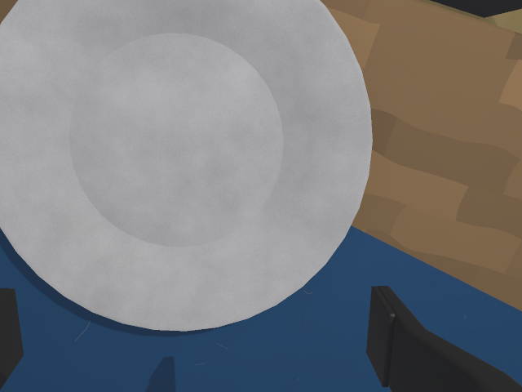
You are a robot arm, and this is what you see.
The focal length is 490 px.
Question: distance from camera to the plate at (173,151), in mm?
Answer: 312 millimetres

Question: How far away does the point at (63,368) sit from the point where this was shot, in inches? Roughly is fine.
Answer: 14 inches

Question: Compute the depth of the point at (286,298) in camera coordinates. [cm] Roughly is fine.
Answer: 34 centimetres

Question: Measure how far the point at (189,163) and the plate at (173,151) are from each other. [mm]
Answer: 13 millimetres

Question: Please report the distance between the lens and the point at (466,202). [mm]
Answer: 336 millimetres

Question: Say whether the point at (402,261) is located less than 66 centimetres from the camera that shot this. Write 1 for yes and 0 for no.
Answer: 1

